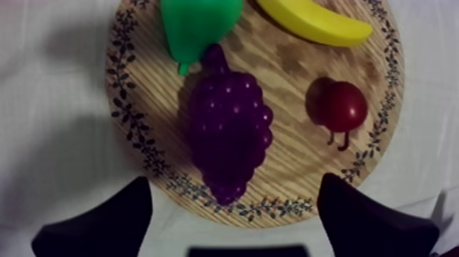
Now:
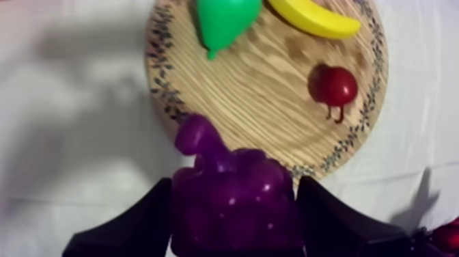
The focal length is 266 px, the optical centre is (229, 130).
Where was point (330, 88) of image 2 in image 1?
[333, 109]
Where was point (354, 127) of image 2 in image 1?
[361, 153]
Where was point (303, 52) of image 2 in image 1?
[300, 63]
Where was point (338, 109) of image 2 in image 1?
[343, 133]
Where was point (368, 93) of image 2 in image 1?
[380, 112]
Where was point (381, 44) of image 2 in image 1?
[396, 53]
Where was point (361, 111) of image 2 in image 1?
[371, 133]
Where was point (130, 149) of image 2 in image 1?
[94, 178]
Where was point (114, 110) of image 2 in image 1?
[74, 135]
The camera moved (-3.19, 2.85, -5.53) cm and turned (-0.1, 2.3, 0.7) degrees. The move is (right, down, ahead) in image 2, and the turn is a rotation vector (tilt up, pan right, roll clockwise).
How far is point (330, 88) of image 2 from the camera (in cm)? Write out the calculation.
In image 1: (333, 109)
Lens distortion: too large to triangulate
Depth ≈ 28.8 cm
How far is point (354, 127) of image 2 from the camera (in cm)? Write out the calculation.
In image 1: (361, 153)
Lens distortion: too large to triangulate
Depth ≈ 34.0 cm
